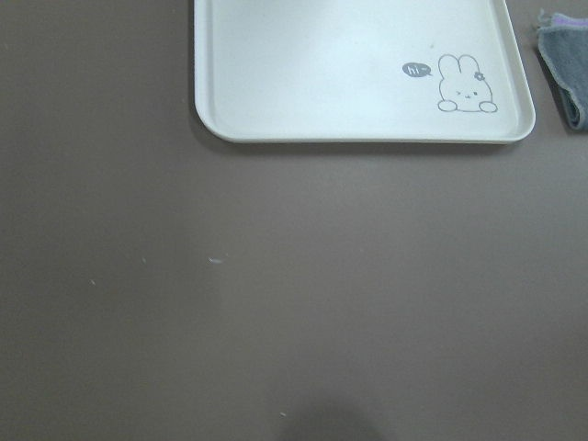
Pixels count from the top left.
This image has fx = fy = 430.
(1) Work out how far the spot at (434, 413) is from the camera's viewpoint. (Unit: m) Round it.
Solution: 0.33 m.
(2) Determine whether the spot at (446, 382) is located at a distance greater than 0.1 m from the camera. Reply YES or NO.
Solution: YES.
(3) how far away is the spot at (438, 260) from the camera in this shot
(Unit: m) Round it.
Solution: 0.37 m.
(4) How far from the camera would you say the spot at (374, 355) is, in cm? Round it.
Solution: 34 cm.
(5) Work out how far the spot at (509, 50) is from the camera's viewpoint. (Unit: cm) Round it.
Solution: 45 cm.
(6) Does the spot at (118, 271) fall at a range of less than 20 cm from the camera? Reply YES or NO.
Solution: NO.
